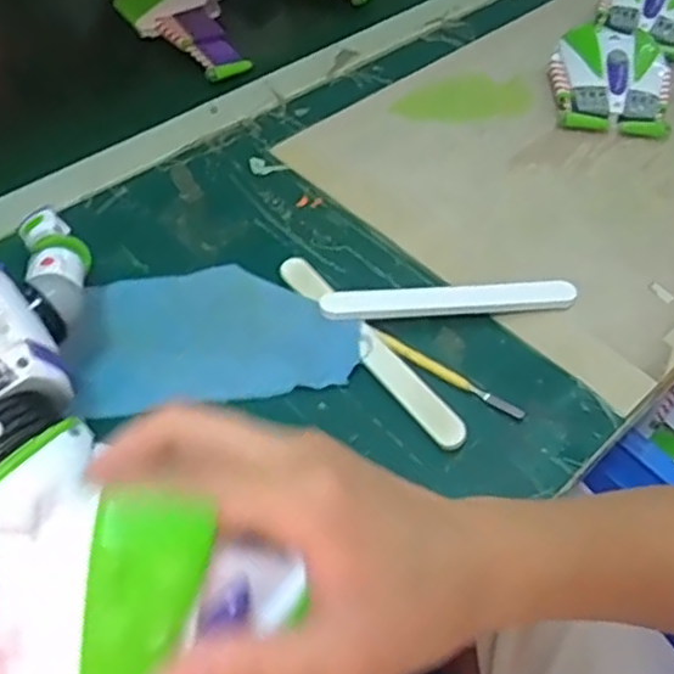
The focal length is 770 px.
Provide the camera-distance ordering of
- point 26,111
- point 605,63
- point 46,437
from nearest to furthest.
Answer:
point 46,437
point 605,63
point 26,111

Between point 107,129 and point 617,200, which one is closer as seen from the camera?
point 617,200

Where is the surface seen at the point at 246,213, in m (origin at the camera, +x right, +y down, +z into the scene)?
(-0.068, -0.094, 0.582)

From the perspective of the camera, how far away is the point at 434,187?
607 millimetres

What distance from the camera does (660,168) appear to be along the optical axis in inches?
23.74

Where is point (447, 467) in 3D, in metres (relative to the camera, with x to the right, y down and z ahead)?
(0.064, 0.076, 0.451)

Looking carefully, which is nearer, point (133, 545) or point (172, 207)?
point (133, 545)

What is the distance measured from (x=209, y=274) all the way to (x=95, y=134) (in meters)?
0.89

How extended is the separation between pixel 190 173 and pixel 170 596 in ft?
1.50

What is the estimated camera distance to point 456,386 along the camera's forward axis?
483 millimetres

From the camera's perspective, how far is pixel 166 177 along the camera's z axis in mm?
603

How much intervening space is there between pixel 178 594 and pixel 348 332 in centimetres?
30.9

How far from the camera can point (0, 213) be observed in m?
0.66

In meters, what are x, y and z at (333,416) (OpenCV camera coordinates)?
(-0.002, 0.049, 0.477)

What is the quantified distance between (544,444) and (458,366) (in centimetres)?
7.3

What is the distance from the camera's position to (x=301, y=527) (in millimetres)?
217

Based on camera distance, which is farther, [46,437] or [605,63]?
[605,63]

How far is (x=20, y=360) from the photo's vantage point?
0.40 meters

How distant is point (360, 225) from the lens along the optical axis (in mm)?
575

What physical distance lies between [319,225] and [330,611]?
394mm

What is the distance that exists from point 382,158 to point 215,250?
155 mm

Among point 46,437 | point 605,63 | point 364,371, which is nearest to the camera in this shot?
point 46,437

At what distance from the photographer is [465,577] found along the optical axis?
0.24 meters
